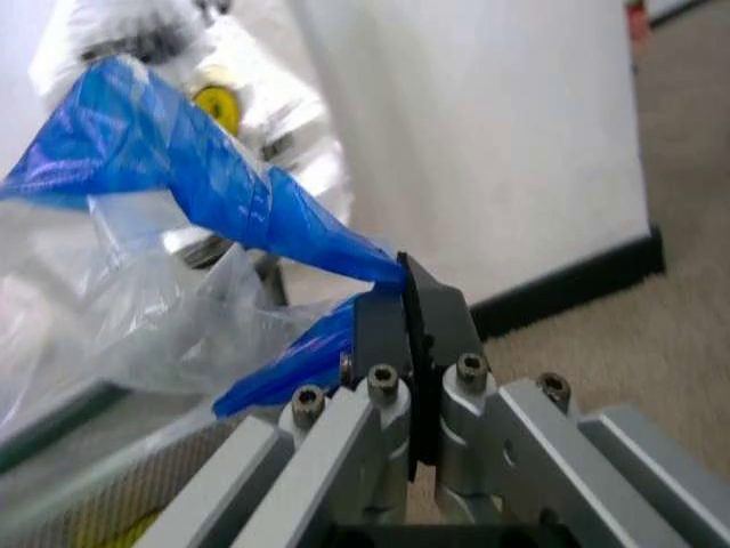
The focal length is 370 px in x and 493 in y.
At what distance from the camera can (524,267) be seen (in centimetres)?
51.9

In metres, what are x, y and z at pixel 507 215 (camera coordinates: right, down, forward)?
(0.196, -0.062, 0.502)

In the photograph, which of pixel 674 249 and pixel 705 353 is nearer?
pixel 705 353

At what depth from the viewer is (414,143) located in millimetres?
489

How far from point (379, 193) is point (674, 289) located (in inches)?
15.54

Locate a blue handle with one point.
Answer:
(205, 184)

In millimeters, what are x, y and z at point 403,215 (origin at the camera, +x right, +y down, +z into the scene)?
(57, -63, 513)

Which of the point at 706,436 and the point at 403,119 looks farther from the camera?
the point at 403,119

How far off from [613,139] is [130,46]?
60.6 cm

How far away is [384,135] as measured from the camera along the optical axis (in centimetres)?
49.0

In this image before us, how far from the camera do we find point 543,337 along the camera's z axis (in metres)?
0.511

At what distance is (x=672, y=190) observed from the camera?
629 millimetres

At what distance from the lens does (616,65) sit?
1.469 ft

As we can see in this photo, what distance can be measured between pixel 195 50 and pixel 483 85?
0.357m

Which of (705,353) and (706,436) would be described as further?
(705,353)

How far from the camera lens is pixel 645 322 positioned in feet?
1.492

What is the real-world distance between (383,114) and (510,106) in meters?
0.160

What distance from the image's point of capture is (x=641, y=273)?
501 mm
